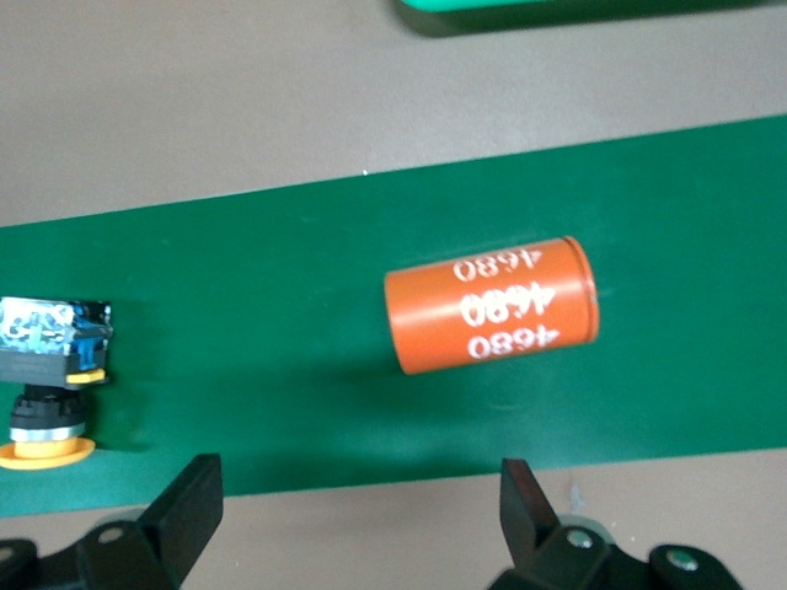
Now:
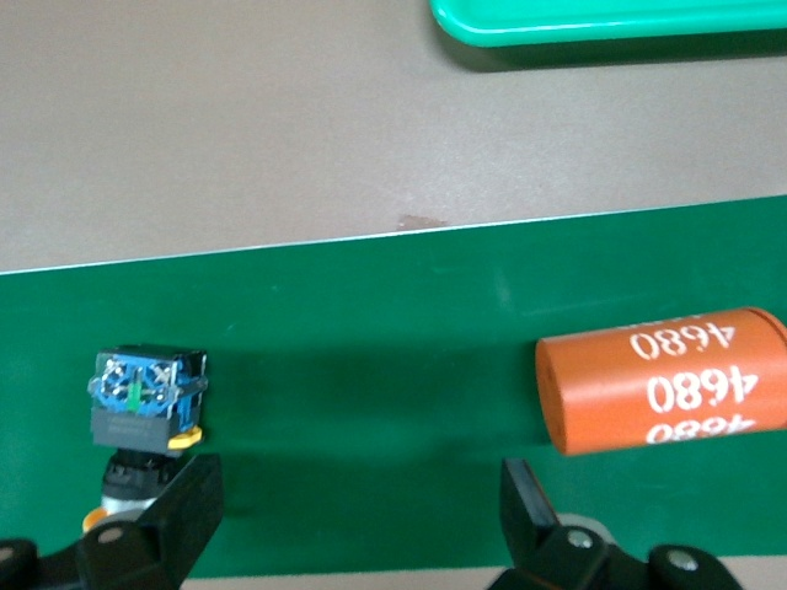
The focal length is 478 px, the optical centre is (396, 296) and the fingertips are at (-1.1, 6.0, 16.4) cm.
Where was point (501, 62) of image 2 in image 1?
[452, 26]
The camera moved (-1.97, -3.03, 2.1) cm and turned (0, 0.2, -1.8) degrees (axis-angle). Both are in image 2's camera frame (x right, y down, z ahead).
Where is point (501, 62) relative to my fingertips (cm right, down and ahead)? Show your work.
In image 1: (452, 26)
Lens distortion: small
Without the rotation = (452, 26) rotated by (0, -0.2, 1.8) degrees = (459, 28)
Parallax in x = 459 - 501 = -42 px
Pixels from centre = 459 - 396 = 63 px
Depth = (focal length * move right - pixels from centre * move ahead) / parallax = (478 * (-1.97) - 63 * 2.1) / (-42) = (-941.66 - 132.3) / (-42) = -1073.96 / (-42) = 25.6 cm
Right of the camera ~ 5.6 cm
Down from the camera ~ -12.7 cm
Offset = (right, down, depth) - fingertips = (5.6, -12.7, 25.6) - (-1.1, 6.0, 16.4) = (6.7, -18.7, 9.2) cm
If I closed now, would that point be between the fingertips? no
